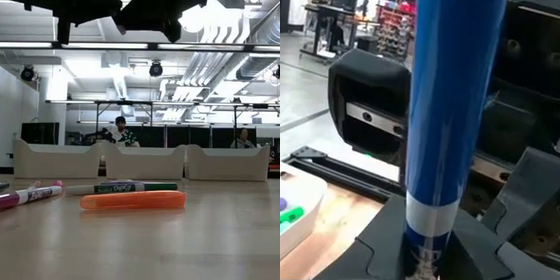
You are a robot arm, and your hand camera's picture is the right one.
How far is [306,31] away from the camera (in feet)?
17.213

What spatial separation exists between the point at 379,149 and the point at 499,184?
73 mm

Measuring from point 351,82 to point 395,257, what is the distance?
0.428 feet

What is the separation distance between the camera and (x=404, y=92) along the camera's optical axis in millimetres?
171

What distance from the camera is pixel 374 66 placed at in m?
0.169

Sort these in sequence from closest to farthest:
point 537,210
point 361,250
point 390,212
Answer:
point 361,250 < point 390,212 < point 537,210

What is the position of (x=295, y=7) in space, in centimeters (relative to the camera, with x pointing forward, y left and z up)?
(493.3, 185.6, 197.3)

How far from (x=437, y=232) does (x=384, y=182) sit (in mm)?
631

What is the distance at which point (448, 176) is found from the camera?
0.063 meters

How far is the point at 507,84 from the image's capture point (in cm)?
16.2

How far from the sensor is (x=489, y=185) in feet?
0.567

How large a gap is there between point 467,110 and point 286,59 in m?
5.430

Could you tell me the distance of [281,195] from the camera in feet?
1.794

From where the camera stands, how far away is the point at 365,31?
5.086 metres

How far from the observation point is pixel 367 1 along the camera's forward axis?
4863mm

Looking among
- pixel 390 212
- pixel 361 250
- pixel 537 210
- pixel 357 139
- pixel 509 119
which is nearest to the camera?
pixel 361 250

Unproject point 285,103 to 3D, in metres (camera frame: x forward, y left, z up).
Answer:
(3.473, 1.433, 0.390)

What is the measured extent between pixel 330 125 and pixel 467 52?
3268 millimetres

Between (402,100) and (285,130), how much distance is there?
2904 millimetres

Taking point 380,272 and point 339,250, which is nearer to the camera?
point 380,272

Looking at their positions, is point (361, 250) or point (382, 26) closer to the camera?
point (361, 250)

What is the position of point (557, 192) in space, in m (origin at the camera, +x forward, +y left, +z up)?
(0.134, -0.054, -0.021)
